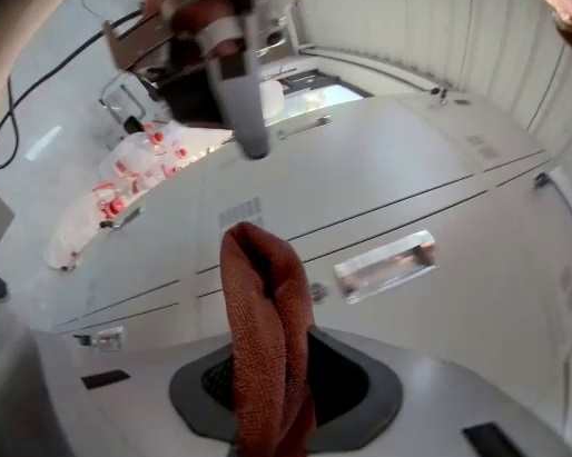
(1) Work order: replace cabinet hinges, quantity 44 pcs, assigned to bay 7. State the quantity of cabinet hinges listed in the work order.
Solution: 44 pcs
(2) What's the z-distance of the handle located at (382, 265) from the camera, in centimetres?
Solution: 15.2cm
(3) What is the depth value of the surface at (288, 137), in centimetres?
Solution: 30.2cm
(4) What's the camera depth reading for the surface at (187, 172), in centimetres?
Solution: 34.7cm
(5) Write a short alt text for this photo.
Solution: Gripper holding a reddish-brown cloth near grey metal cabinets
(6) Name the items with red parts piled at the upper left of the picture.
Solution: Clear plastic bottles with red caps
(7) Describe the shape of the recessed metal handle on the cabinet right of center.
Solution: It is a long rectangle.
